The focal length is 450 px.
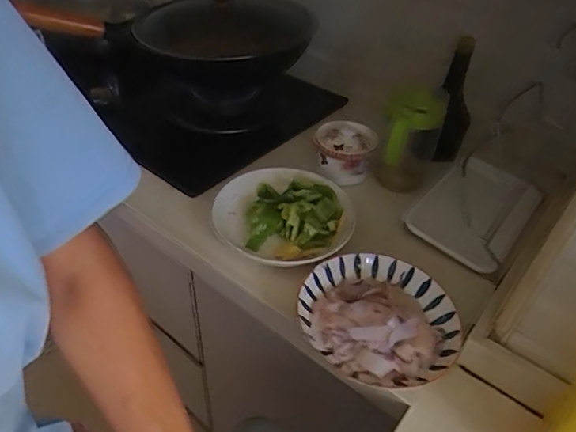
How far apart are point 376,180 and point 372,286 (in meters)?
0.25

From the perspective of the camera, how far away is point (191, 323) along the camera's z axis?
0.80 metres

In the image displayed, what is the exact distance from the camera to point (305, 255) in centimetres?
58.1

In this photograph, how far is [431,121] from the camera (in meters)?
0.65

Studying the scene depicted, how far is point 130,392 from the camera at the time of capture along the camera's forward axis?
324 mm

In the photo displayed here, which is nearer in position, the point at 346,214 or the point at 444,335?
the point at 444,335

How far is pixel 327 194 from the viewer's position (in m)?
0.65

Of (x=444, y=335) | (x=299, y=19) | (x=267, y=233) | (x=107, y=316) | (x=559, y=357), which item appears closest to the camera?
(x=107, y=316)

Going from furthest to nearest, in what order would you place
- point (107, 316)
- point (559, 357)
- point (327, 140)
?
1. point (327, 140)
2. point (559, 357)
3. point (107, 316)

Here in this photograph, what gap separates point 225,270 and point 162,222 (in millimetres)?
129

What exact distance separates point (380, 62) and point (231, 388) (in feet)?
2.23

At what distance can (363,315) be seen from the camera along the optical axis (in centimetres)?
49.2

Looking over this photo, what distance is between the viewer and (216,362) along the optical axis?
2.587 feet

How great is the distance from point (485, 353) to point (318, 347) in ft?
0.57

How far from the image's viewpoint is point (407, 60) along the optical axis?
835mm

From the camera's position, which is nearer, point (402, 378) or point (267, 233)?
point (402, 378)

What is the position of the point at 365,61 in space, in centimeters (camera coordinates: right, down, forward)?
(15.8, -31.8, 91.8)

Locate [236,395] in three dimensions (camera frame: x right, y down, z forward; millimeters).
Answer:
(-89, 311, 773)

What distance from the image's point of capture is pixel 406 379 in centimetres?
45.4

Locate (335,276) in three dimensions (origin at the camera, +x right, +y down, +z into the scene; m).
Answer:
(0.058, 0.075, 0.553)

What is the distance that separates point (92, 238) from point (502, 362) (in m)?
0.41

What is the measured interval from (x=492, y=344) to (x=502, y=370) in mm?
28
